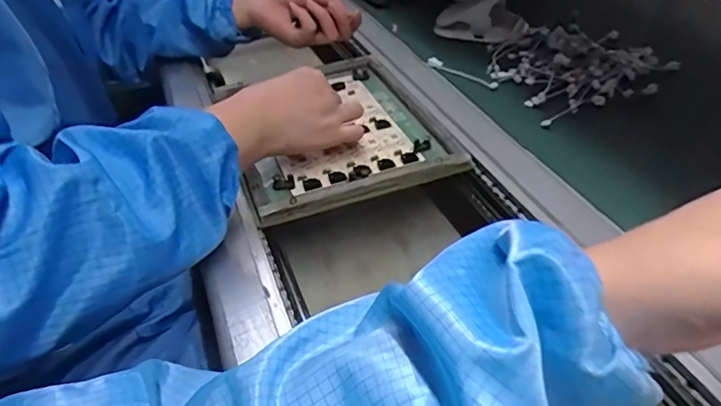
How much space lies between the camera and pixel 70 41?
0.524m

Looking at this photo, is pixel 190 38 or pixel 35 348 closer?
pixel 35 348

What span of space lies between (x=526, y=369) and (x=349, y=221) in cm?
39.6

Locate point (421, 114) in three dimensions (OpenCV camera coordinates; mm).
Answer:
(63, -92, 528)

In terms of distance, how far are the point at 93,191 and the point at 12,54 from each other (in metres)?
0.192

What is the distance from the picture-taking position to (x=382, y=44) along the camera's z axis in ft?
2.154

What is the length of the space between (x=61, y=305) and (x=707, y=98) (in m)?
0.620

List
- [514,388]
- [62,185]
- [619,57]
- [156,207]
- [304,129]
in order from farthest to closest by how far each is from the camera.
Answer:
[619,57]
[304,129]
[156,207]
[62,185]
[514,388]

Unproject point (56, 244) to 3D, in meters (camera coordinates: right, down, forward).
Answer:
(-0.163, 0.022, 0.271)

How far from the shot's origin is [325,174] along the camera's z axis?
1.549 feet

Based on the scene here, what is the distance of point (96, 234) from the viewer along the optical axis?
286 mm

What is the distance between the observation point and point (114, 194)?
0.291 meters

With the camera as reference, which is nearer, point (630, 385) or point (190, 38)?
point (630, 385)

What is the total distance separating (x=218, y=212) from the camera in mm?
364

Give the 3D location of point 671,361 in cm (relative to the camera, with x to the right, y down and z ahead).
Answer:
(19.5, 9.9, 31.7)

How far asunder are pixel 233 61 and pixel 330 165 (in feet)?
1.670

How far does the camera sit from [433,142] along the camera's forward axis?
1.626 feet

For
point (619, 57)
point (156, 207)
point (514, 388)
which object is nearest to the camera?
point (514, 388)

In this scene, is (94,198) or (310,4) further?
(310,4)

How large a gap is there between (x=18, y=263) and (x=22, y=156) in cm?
6.0

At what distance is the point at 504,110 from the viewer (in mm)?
567

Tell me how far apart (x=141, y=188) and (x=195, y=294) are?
0.949 feet

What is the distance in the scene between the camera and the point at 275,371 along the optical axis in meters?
0.219
